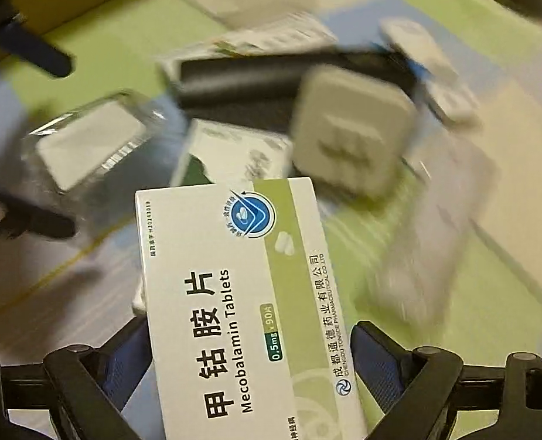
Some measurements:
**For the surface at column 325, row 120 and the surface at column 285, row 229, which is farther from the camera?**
It's the surface at column 325, row 120.

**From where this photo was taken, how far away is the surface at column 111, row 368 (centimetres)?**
The surface at column 111, row 368 sits about 9.8 centimetres away.

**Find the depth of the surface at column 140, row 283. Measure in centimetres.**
Its depth is about 21.6 centimetres.

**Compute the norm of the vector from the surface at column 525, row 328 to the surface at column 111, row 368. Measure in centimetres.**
Around 23.6 centimetres, point to point.

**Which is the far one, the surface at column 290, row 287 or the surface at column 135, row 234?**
The surface at column 135, row 234, by depth.

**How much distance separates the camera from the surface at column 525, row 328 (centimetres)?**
Close to 22.9 centimetres.

